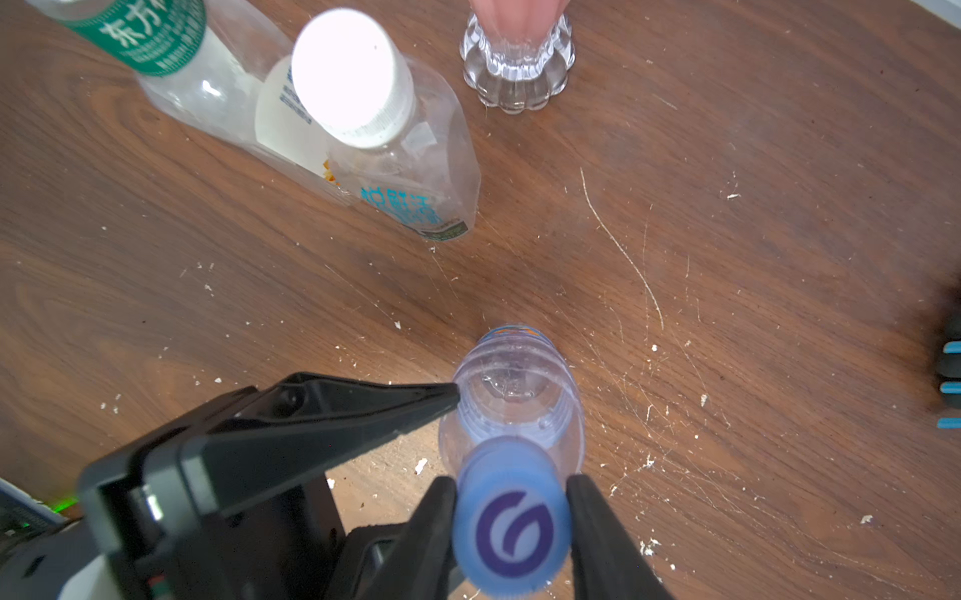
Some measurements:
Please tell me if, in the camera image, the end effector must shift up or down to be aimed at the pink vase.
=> up
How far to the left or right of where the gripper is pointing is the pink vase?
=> right 1.0cm
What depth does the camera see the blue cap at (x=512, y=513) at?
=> 8.1cm
